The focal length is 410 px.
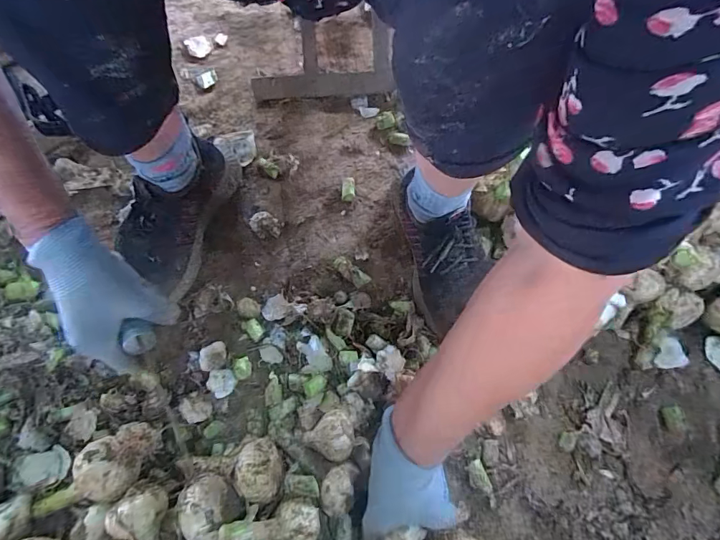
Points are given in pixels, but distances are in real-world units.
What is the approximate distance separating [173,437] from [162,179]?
0.279m

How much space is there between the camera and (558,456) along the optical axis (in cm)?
45.0

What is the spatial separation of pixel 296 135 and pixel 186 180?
19.9cm

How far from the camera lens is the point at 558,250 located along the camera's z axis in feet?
0.692

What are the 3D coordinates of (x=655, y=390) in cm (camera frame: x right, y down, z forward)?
(34.4, 14.2, 48.1)

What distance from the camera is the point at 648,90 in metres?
0.153

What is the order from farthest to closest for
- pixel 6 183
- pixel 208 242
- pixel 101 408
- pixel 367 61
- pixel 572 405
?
pixel 367 61 → pixel 208 242 → pixel 572 405 → pixel 101 408 → pixel 6 183

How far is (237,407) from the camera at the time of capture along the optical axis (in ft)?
1.455

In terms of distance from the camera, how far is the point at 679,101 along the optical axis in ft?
0.498

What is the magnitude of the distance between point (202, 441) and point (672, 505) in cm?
50.8

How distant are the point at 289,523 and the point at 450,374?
22.3 centimetres

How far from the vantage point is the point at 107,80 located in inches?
11.41

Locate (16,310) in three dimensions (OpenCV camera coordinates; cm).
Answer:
(-39.6, 4.7, 44.8)

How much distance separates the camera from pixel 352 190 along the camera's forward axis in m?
0.551

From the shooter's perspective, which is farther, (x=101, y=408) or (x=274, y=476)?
(x=101, y=408)

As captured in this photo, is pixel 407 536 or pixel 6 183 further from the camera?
pixel 407 536

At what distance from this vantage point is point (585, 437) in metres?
0.454

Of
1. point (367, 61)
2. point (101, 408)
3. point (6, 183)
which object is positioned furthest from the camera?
point (367, 61)

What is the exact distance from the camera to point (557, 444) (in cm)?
45.4

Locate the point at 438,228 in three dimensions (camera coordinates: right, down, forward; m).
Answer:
(0.086, -0.045, 0.460)

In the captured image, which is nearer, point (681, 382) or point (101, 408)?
point (101, 408)

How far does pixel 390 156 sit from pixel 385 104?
84mm

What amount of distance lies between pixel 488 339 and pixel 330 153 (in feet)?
1.339
